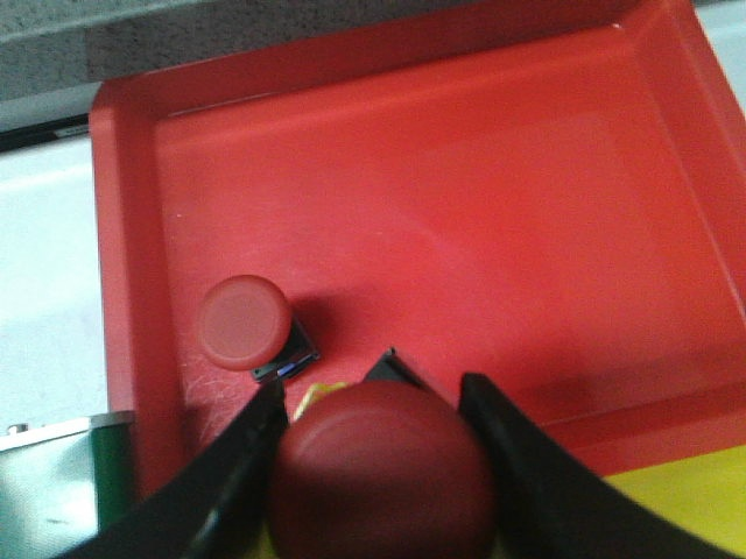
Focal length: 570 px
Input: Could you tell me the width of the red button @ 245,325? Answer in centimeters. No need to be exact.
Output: 3 cm.
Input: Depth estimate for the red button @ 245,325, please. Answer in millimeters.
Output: 219 mm.
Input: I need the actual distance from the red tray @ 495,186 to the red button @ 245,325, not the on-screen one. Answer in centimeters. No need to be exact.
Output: 16 cm.
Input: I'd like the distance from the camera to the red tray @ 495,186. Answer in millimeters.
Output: 307 mm.
